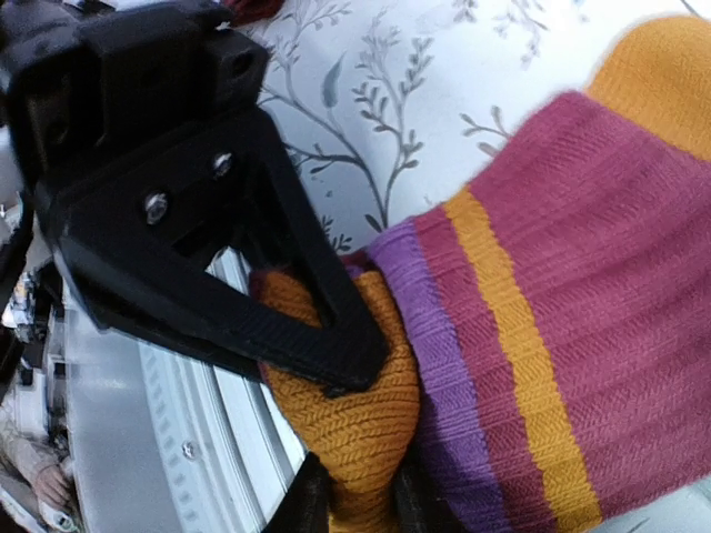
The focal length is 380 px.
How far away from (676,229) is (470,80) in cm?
7.4

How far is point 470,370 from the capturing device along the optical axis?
0.08 metres

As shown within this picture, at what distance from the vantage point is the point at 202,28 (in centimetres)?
7.4

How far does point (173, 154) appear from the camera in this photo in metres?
0.07

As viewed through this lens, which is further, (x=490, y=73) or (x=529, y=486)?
(x=490, y=73)

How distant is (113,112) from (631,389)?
0.395 feet

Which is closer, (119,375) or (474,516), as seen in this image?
(474,516)

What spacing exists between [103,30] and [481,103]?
99 mm

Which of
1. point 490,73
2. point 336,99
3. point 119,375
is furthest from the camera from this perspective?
point 119,375

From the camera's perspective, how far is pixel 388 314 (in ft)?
0.31

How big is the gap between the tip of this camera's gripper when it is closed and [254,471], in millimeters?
67

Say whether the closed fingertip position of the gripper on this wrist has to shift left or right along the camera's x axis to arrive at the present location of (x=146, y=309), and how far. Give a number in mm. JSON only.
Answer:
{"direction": "left", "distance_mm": 48}

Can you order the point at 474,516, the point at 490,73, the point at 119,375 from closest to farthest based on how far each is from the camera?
the point at 474,516
the point at 490,73
the point at 119,375

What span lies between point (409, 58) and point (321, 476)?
0.13 meters

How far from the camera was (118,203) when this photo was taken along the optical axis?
0.07 metres

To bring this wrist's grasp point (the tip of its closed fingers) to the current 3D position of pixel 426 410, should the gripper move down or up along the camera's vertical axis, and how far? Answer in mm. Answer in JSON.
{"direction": "up", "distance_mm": 18}

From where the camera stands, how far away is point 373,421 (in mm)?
77

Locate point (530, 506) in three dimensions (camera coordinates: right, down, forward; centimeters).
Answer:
(3.7, 5.2, 6.4)

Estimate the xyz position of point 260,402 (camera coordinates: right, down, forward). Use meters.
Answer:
(-0.039, 0.055, 0.141)

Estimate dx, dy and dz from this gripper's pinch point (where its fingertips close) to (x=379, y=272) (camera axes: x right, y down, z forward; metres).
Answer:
(0.004, -0.050, 0.006)

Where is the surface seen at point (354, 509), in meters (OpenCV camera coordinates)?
(-0.001, 0.056, 0.074)

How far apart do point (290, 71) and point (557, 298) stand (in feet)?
0.53

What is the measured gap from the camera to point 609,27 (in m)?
0.08

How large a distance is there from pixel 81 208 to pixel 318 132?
4.04 inches

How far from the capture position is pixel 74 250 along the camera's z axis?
0.205 ft

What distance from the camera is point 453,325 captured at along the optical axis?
3.30 inches

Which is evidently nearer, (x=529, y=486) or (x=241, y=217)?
(x=529, y=486)
